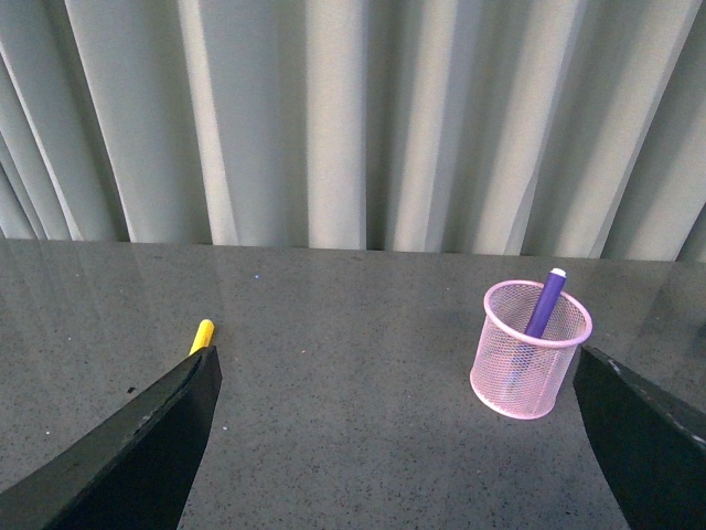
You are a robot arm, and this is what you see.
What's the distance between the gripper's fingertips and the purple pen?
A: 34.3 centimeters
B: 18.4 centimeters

A

